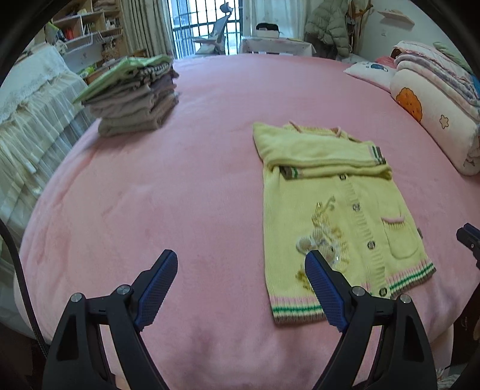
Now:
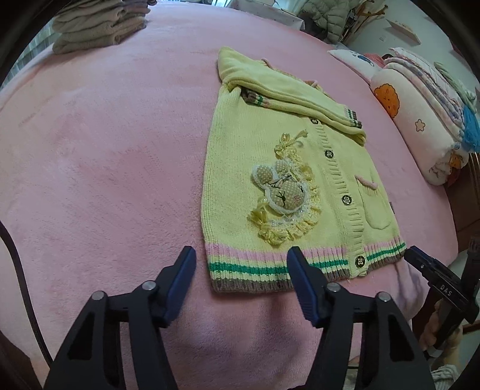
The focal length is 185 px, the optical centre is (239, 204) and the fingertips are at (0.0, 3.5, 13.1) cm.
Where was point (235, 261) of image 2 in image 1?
[287, 305]
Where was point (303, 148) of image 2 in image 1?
[334, 210]
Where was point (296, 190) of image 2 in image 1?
[327, 252]
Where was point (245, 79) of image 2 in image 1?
[280, 158]
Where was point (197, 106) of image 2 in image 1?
[250, 193]
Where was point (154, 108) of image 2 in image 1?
[217, 202]
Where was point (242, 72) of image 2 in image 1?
[276, 152]
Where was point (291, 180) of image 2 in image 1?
[324, 244]
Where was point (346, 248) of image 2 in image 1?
[370, 284]
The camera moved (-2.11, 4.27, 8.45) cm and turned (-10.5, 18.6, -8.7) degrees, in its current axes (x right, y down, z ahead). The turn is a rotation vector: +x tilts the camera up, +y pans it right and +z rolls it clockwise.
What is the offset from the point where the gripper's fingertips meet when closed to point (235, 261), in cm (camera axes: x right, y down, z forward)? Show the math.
In image 1: (287, 305)
Lens distortion: too large to triangulate
Depth by eye: about 12.7 cm
Right of the camera: about -0.3 cm
Down from the camera: about 4.1 cm
From the fingertips = (right, down, depth) - fingertips = (-0.3, 4.1, 12.7) - (0.0, 3.5, 13.1) = (-0.3, 0.6, -0.4) cm
If I closed now, would that point be between the fingertips? yes
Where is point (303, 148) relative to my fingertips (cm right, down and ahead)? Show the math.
In image 1: (334, 210)
Lens distortion: too large to triangulate
Depth by eye: about 21.3 cm
Right of the camera: about 8.0 cm
Down from the camera: about -7.0 cm
From the fingertips = (right, down, depth) - fingertips = (8.0, -7.0, 21.3) - (0.0, 3.5, 13.1) = (8.0, -10.5, 8.2) cm
If I closed now, would that point be between the fingertips? no
